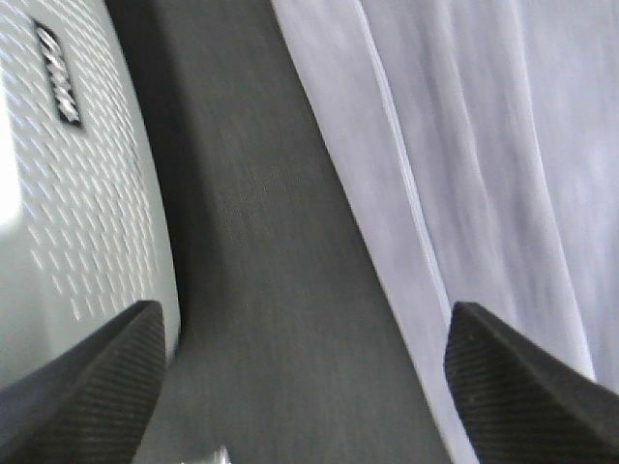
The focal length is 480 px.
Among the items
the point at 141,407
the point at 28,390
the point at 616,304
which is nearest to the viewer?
the point at 28,390

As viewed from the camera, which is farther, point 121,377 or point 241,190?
point 241,190

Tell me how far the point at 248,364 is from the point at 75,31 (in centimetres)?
23.1

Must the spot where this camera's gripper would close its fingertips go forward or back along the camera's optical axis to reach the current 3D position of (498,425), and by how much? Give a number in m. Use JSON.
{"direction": "back", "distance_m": 0.026}

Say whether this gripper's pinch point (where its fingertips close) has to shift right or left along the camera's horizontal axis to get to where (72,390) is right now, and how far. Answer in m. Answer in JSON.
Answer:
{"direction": "left", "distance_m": 0.037}

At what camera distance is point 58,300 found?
20.7 centimetres

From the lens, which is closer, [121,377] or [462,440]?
[121,377]

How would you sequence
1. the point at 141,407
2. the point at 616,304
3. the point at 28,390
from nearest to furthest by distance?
1. the point at 28,390
2. the point at 141,407
3. the point at 616,304

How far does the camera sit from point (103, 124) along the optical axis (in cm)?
28.0

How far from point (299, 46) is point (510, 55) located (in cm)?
13.8

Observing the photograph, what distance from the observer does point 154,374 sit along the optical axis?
4.39 inches

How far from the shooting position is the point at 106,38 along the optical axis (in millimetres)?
326

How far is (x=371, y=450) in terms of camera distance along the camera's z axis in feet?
0.965

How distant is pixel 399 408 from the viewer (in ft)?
0.964

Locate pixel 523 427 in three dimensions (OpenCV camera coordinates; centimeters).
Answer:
(3.8, 3.8, 8.5)

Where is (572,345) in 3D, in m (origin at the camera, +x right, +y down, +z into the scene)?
(0.155, 0.079, 0.282)

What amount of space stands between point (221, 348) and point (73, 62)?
0.641ft

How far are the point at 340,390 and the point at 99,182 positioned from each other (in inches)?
7.46

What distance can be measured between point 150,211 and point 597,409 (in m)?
0.283

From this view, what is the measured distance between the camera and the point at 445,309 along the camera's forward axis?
0.297 meters

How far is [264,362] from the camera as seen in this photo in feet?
1.023

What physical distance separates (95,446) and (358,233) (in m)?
0.240

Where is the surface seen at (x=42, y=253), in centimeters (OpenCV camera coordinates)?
(-11.1, 1.8, 20.2)

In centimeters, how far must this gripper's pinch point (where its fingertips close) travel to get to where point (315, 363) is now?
19.7

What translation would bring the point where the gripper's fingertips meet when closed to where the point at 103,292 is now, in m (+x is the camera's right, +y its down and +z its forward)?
(-0.102, 0.009, 0.120)

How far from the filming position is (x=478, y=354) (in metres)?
0.103
